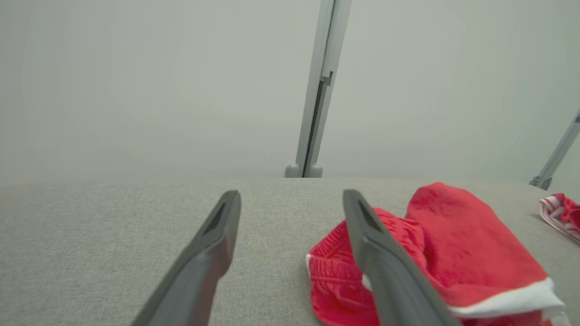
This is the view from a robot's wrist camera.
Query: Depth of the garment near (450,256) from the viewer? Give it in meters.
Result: 0.169 meters.
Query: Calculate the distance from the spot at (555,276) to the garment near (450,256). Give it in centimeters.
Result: 21.9 centimeters.
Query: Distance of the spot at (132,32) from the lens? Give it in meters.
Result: 0.535 meters.
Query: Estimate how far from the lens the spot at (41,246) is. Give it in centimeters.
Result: 23.0 centimeters.
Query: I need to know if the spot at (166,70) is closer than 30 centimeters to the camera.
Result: No.
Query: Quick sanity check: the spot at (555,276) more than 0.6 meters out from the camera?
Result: No.
